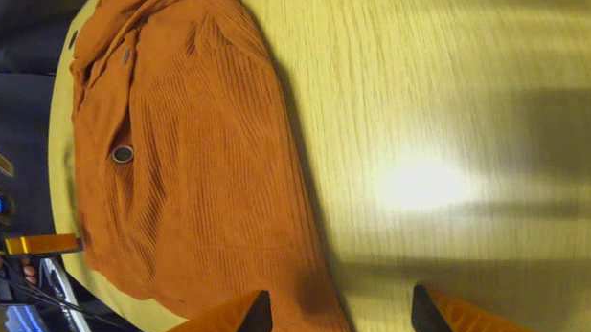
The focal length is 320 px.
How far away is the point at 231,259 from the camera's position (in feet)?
0.615

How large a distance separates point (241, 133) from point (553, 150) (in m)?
0.166

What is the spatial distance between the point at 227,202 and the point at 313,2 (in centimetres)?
15.1

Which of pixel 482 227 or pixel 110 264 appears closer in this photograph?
pixel 482 227

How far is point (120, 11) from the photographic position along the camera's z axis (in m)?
0.263

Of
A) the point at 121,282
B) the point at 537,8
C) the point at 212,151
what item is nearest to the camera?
the point at 537,8

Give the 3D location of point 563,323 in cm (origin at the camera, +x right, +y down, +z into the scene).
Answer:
(12.9, 9.2, 8.8)

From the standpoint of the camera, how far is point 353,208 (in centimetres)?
15.2

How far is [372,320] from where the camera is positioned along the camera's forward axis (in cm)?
14.6

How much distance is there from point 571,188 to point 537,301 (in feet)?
0.213

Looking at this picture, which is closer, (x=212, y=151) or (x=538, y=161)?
(x=538, y=161)

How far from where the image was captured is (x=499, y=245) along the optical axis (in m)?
0.112

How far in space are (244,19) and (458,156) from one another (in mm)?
161

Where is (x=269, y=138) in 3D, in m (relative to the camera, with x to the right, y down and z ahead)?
(-0.015, -0.017, 0.170)

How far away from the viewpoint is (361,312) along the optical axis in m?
0.149

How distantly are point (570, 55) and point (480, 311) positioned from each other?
0.457ft

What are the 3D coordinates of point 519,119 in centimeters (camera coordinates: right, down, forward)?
(9.7, -2.4, 10.7)

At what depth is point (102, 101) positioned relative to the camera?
12.40 inches

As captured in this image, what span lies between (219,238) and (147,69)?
18.2 cm

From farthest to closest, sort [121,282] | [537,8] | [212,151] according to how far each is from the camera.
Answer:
[121,282], [212,151], [537,8]

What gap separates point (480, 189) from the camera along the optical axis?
4.64 inches

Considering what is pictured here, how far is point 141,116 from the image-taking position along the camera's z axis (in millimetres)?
229
